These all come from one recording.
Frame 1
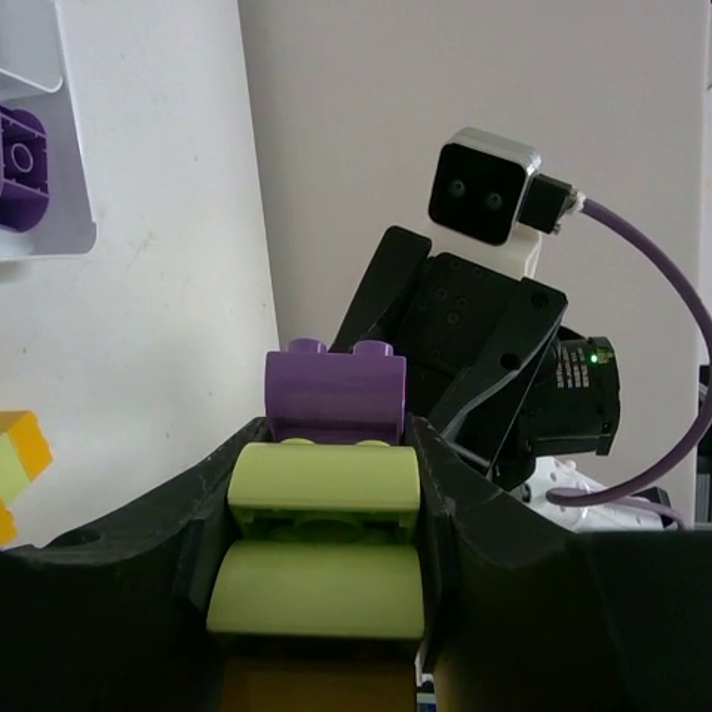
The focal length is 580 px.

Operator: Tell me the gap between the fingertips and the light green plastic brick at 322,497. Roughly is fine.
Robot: That's about 5 cm.
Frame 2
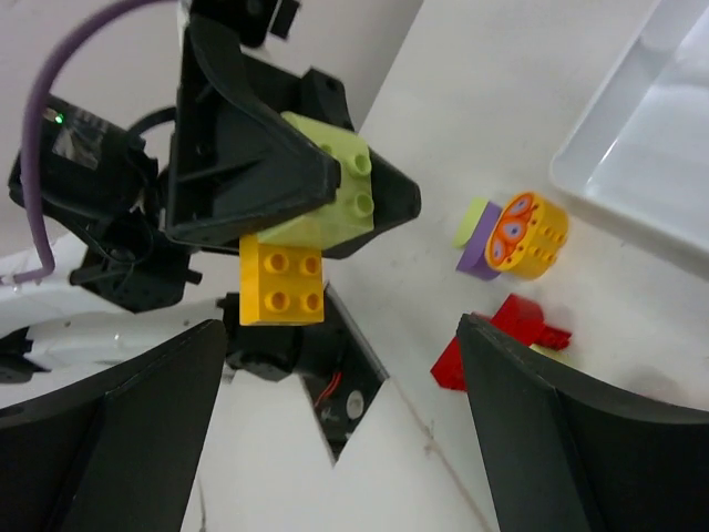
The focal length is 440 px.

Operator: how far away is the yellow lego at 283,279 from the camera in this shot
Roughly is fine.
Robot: It's 18 cm away.
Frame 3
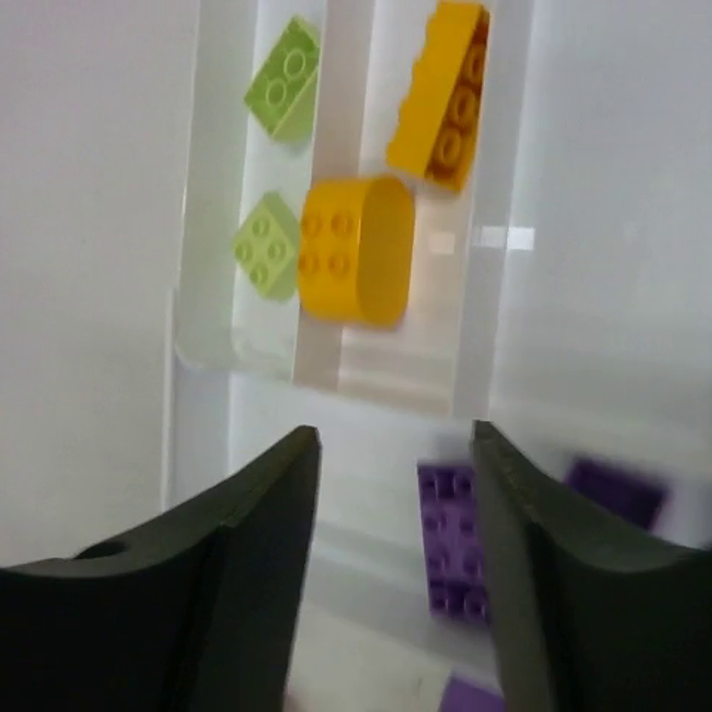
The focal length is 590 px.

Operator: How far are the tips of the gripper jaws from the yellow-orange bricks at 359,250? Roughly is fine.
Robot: My estimate: 10 cm.
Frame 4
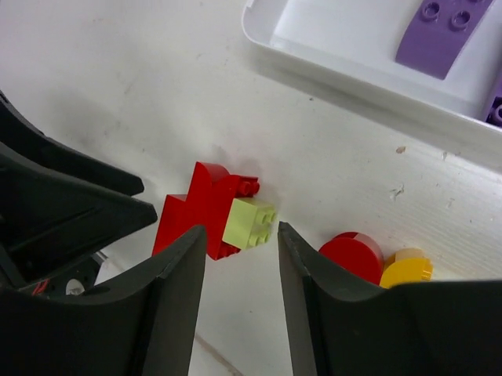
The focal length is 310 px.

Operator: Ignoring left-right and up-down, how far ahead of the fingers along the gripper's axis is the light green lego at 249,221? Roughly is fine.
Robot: 4 cm in the pointing direction.
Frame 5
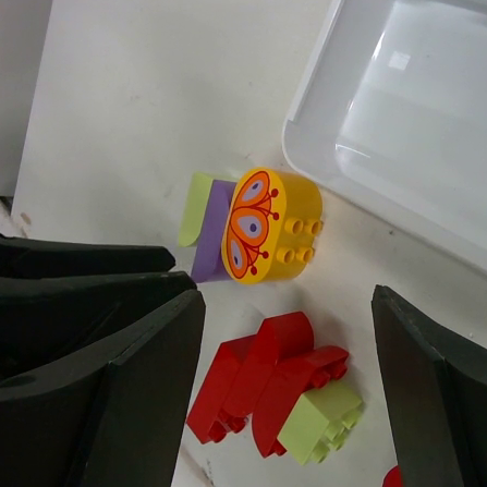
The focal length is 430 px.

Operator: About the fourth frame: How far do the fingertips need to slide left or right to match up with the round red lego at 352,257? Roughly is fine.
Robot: I'd say 6 cm right.
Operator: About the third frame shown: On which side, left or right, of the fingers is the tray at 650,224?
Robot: Looks like right.
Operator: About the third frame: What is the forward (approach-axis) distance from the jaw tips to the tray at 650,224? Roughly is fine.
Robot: 9 cm along the approach axis.
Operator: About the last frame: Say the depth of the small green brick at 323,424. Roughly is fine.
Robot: About 20 cm.
